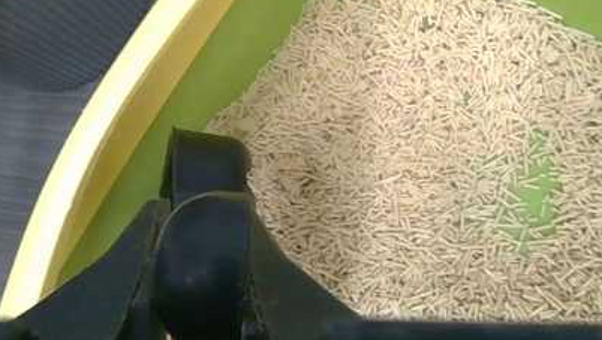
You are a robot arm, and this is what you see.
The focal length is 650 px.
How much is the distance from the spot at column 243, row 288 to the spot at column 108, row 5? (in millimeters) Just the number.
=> 275
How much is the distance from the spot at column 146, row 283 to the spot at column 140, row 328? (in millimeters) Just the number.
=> 15
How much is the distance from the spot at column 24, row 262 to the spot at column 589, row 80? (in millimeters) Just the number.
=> 231
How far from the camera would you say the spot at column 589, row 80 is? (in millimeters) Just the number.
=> 281
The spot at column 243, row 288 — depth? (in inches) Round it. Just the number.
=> 4
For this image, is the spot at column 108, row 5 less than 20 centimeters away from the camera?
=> No
